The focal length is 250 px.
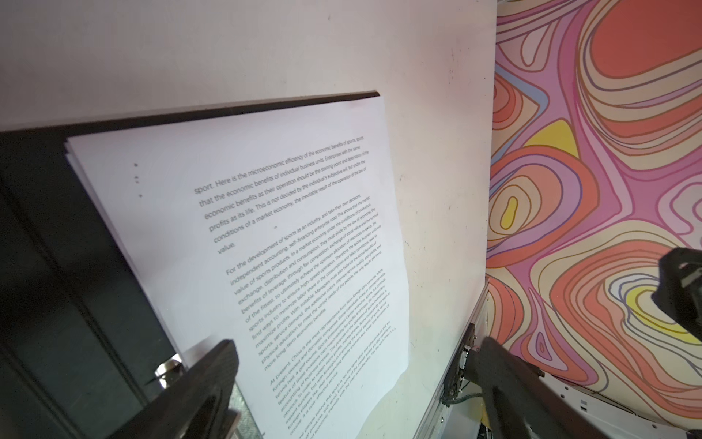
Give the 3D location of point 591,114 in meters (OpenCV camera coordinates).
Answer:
(0.541, -0.215, 0.554)

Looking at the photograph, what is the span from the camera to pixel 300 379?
0.622 ft

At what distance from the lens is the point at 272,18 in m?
0.148

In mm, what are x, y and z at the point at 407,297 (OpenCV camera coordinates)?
(68, 94, 302)

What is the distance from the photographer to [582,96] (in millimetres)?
556

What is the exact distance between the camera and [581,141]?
0.576m

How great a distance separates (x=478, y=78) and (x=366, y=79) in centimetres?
39.2

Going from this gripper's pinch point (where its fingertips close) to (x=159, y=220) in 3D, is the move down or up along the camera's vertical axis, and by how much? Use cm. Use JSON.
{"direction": "up", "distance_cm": 4.9}

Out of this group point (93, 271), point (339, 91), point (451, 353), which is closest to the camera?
point (93, 271)

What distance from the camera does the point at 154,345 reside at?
0.381 feet

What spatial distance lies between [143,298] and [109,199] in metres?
0.043

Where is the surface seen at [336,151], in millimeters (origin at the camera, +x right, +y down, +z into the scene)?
(-13, -48, 197)

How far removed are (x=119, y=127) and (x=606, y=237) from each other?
86.4 cm

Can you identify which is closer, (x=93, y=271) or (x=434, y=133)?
(x=93, y=271)

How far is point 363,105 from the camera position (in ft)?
0.714

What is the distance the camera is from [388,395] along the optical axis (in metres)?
0.318

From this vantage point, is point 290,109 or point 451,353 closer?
point 290,109

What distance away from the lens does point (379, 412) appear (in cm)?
30.4

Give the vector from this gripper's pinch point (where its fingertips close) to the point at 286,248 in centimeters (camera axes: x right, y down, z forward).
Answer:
(-4.5, -3.0, 7.4)

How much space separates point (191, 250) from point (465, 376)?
638mm

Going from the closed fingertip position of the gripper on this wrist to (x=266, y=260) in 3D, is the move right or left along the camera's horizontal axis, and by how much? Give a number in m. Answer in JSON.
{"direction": "left", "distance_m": 0.054}

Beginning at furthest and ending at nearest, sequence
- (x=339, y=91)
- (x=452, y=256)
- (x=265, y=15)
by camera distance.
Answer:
(x=452, y=256) > (x=339, y=91) > (x=265, y=15)

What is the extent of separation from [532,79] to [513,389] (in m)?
0.753

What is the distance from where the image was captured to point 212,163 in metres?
0.127

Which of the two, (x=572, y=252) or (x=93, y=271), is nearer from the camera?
(x=93, y=271)

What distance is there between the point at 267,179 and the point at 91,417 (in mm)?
125

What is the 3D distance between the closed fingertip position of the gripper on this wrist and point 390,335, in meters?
0.213
